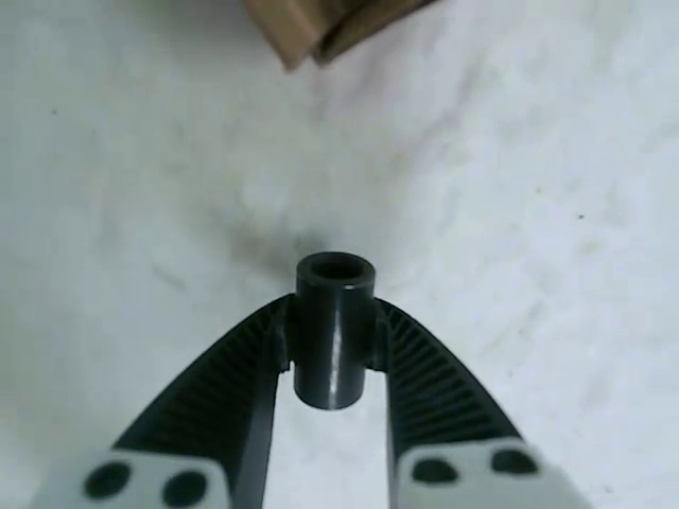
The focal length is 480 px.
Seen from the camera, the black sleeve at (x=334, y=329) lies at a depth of 11.5 cm.
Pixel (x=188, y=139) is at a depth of 12.1 cm.
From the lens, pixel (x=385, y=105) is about 11.6 cm away.
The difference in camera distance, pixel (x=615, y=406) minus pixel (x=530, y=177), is 3.1 cm.
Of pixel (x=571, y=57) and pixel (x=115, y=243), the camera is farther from pixel (x=115, y=243).
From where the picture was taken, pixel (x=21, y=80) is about 11.5 cm away.
